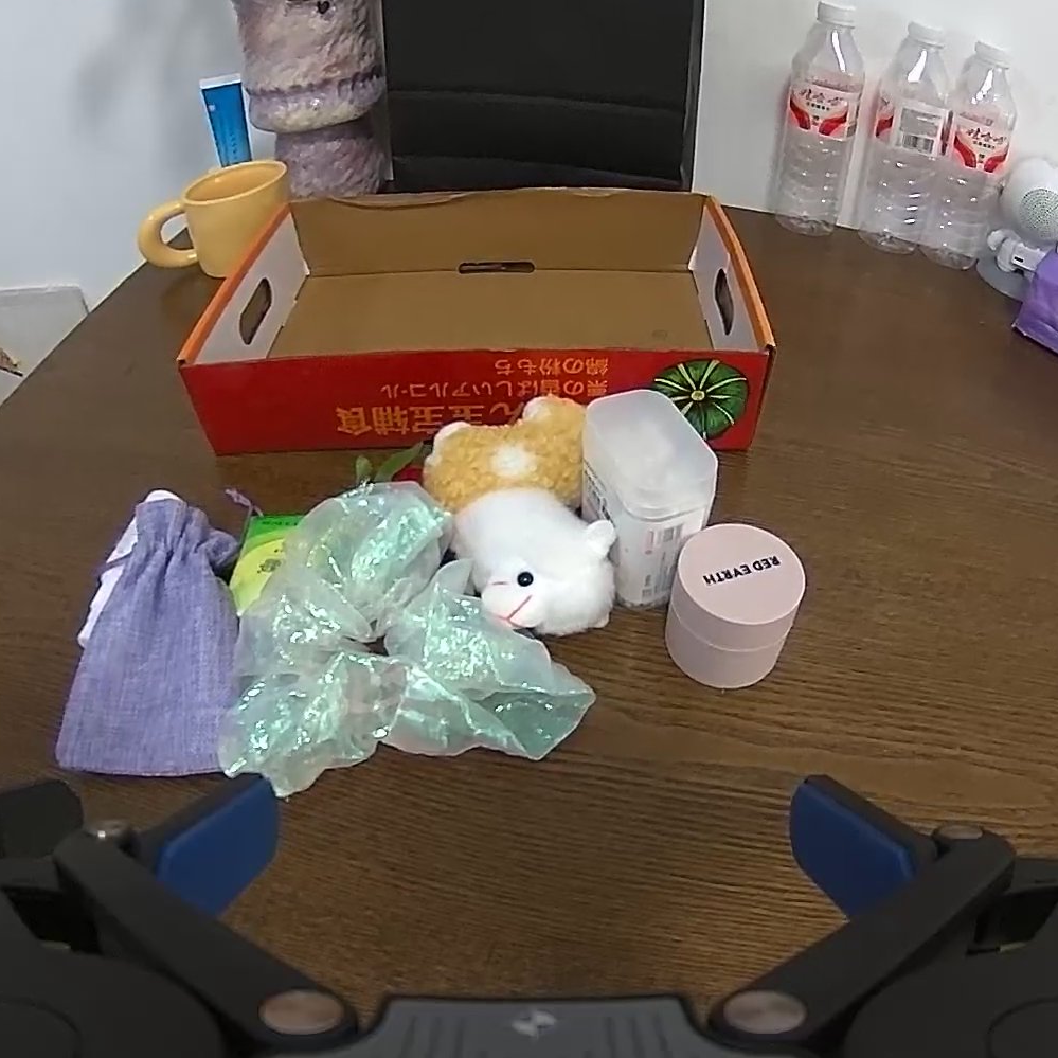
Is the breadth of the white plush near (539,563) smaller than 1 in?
no

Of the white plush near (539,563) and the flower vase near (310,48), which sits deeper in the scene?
flower vase

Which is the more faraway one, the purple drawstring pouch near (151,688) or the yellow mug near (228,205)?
yellow mug

